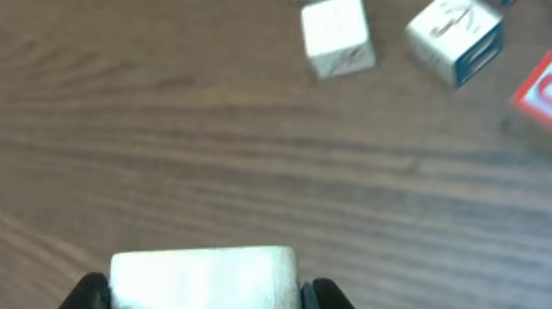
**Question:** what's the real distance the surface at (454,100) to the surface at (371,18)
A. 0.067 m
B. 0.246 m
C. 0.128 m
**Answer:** A.

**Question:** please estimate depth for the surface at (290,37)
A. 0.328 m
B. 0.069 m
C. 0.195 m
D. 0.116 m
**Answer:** A.

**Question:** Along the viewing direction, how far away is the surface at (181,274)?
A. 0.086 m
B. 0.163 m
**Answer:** A.

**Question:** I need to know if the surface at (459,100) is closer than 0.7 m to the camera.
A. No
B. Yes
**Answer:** B.

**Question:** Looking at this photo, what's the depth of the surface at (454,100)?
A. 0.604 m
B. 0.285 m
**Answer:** B.

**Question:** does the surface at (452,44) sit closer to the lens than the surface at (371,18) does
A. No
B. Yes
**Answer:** B.

